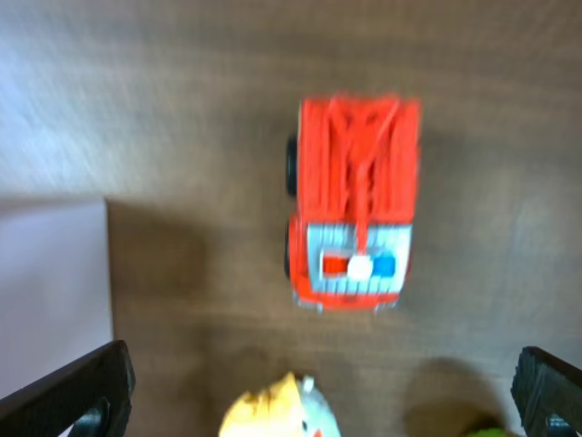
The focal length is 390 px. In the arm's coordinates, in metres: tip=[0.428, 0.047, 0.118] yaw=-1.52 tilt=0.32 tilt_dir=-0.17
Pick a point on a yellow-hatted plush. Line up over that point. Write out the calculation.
Yellow-hatted plush: at (264, 414)
Where the gripper would land: (318, 286)
Error right in the image ≈ -0.025 m
Error up in the image ≈ -0.070 m
Image right, in the arm's axes = (cos(yaw), sin(yaw)) = (cos(-1.52), sin(-1.52)) = (0.051, -0.999)
Image up, in the arm's axes = (-sin(yaw), cos(yaw)) = (0.999, 0.051)
Move = error right × image right + error up × image up = -0.025 × (0.051, -0.999) + (-0.070) × (0.999, 0.051) = (-0.071, 0.021) m
New position = tip + move = (0.428, 0.047) + (-0.071, 0.021) = (0.357, 0.068) m
Distance to move = √((-0.071)² + 0.021²) = 0.074 m
Lined up already (within 0.02 m)? 0.074 ≥ 0.02, so no
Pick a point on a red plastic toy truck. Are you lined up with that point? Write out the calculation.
Red plastic toy truck: at (353, 155)
Where the gripper would land: (318, 286)
Error right in the image ≈ 0.012 m
Error up in the image ≈ 0.051 m
Image right, in the arm's axes = (cos(yaw), sin(yaw)) = (cos(-1.52), sin(-1.52)) = (0.051, -0.999)
Image up, in the arm's axes = (-sin(yaw), cos(yaw)) = (0.999, 0.051)
Move = error right × image right + error up × image up = 0.012 × (0.051, -0.999) + 0.051 × (0.999, 0.051) = (0.052, -0.009) m
New position = tip + move = (0.428, 0.047) + (0.052, -0.009) = (0.480, 0.038) m
Distance to move = √(0.052² + (-0.009)²) = 0.053 m
Lined up (within 0.02 m)? 0.053 ≥ 0.02, so no
